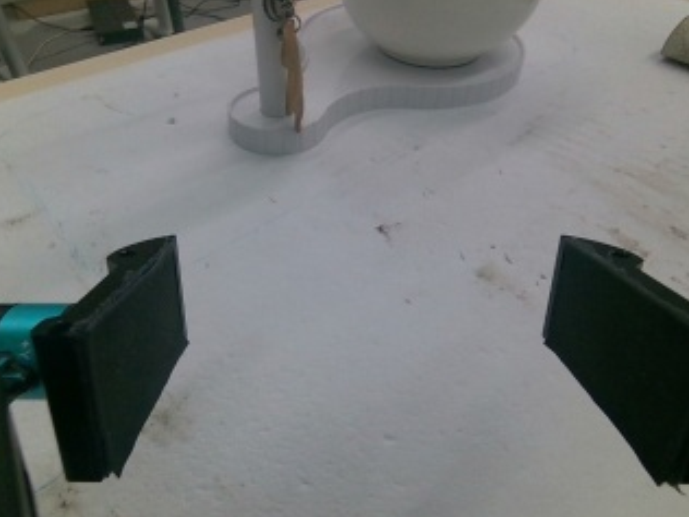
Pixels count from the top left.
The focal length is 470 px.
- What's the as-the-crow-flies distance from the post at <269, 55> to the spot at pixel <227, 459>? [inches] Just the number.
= 8
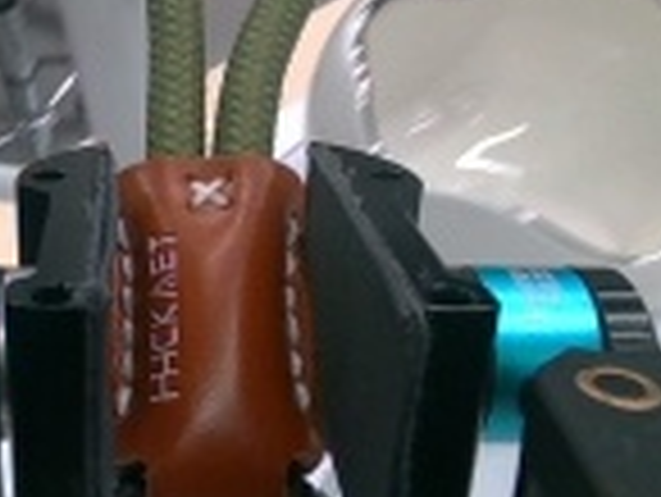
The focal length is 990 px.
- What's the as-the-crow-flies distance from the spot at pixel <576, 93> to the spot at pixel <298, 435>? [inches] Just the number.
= 10
